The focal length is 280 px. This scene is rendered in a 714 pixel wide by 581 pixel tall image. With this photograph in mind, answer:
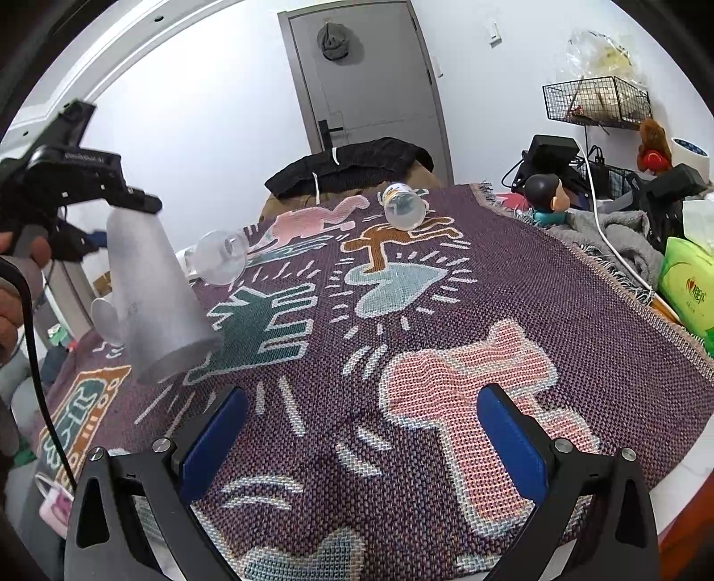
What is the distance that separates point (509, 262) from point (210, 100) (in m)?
2.020

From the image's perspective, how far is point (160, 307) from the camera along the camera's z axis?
154 mm

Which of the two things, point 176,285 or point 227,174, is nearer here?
point 176,285

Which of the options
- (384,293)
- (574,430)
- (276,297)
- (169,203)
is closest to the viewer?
(574,430)

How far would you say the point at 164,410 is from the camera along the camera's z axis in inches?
7.14

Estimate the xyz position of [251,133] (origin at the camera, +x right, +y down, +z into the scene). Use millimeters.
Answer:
(-708, -1118, 1419)

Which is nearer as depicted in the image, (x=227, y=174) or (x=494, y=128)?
(x=494, y=128)

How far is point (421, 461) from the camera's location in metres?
0.120

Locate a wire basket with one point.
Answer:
[593,100]

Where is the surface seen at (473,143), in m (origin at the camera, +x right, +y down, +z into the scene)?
(0.595, -0.867, 1.183)

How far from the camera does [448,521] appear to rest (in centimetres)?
8.9

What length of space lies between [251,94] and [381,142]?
132.6 cm

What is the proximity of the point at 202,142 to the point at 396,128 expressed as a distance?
1304 millimetres

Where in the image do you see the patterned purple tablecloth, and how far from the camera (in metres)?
(580, 322), 0.164 metres

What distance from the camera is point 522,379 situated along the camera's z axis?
143 millimetres

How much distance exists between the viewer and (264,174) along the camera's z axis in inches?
62.15

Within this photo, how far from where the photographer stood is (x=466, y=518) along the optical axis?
8.8 centimetres

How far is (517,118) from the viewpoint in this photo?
737 millimetres

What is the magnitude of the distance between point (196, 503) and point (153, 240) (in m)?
0.190
